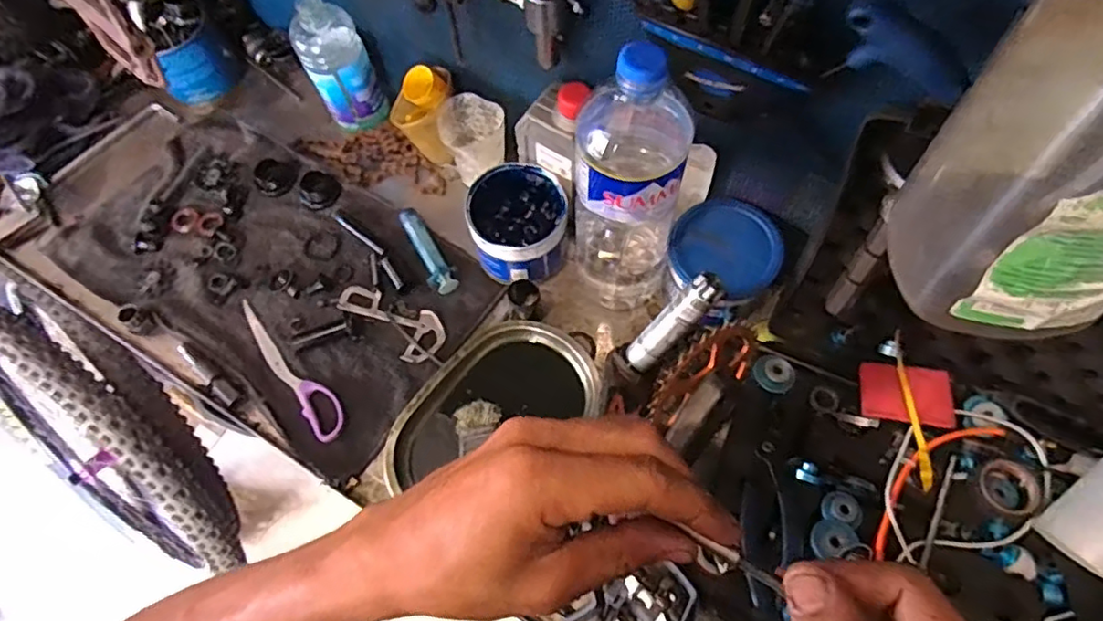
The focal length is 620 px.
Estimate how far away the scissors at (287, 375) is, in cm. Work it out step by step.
Edge pixels: (246, 299), (337, 437)
Physical size across the line of sight ≈ 17.1 cm
Size in pixels = √((337 − 246)² + (437 − 299)²) = 165 px
Distance = focal length × physical size ÷ size in pixels = 620 × 17.1 ÷ 165 = 64.3 cm
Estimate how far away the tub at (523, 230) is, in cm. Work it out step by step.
Edge pixels: (508, 162), (508, 283)
Physical size across the line of sight ≈ 12.7 cm
Size in pixels = 283 − 162 = 121 px
Distance = focal length × physical size ÷ size in pixels = 620 × 12.7 ÷ 121 = 65.1 cm
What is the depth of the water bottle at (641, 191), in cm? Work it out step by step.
Edge pixels: (658, 45), (600, 303)
Physical size across the line of sight ≈ 22.9 cm
Size in pixels = √((658 − 600)² + (303 − 45)²) = 264 px
Distance = focal length × physical size ÷ size in pixels = 620 × 22.9 ÷ 264 = 53.8 cm
